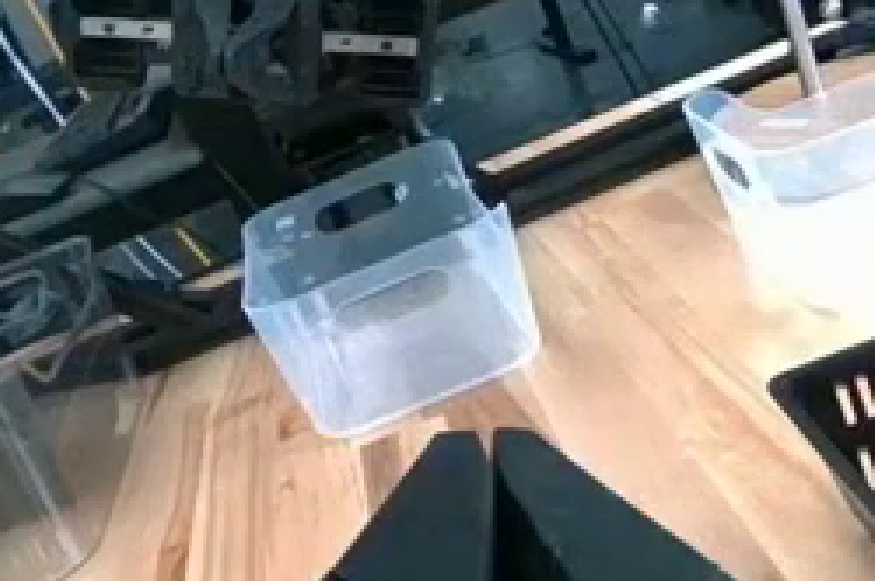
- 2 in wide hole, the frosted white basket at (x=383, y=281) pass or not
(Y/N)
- N
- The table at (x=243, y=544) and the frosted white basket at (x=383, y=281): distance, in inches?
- Approx. 5.5 in
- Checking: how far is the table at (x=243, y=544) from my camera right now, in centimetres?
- Approx. 51.3 cm
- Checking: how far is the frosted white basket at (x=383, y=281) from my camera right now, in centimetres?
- Approx. 54.4 cm
